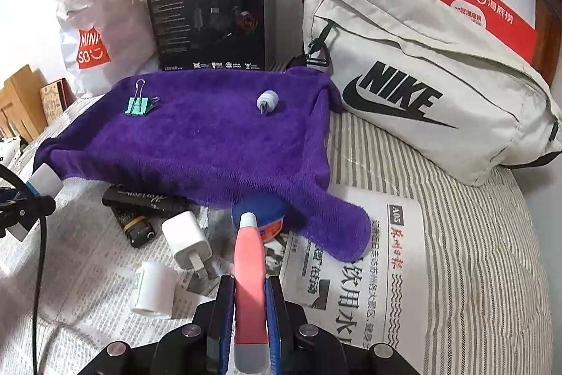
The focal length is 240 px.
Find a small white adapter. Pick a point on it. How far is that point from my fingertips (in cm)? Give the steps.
Where the fingertips would meet: at (252, 288), depth ~ 12.9 cm
Small white adapter: at (188, 244), depth ~ 15.5 cm
Ahead = object depth - fingertip depth = 15.5 - 12.9 = 2.6 cm
Right of the fingertips ~ -4.1 cm
Down from the fingertips ~ -2.1 cm
Total distance = sqrt(ahead**2 + right**2 + down**2) = sqrt(2.6**2 + (-4.1)**2 + (-2.1)**2) = 5.3 cm
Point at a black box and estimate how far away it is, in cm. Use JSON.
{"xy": [197, 20], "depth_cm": 29.6}
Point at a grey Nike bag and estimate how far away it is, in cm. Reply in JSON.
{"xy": [415, 68], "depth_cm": 17.4}
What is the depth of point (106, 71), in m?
0.336
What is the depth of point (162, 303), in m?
0.136
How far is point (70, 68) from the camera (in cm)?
34.0
